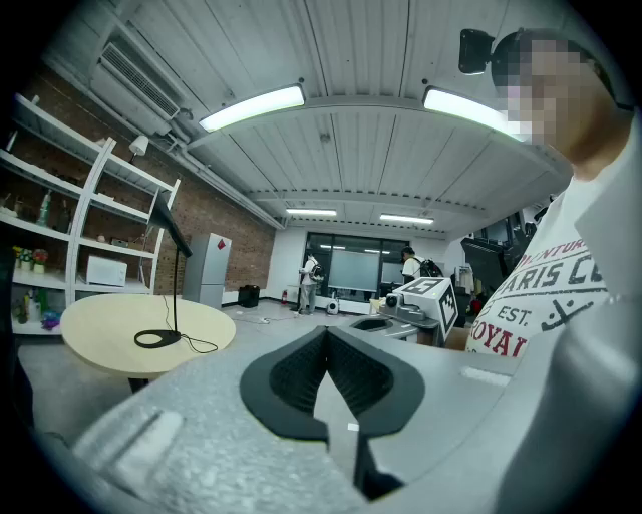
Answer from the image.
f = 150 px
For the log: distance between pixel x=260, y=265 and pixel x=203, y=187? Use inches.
I get 108.6 inches.
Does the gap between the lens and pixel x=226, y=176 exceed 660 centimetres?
No
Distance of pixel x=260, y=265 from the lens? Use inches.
That's 177.8 inches.
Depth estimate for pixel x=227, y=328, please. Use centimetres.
76.9 centimetres, roughly.
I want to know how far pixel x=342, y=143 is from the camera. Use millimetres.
About 1744 millimetres.
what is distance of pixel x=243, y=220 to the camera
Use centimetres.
About 356.4 centimetres.
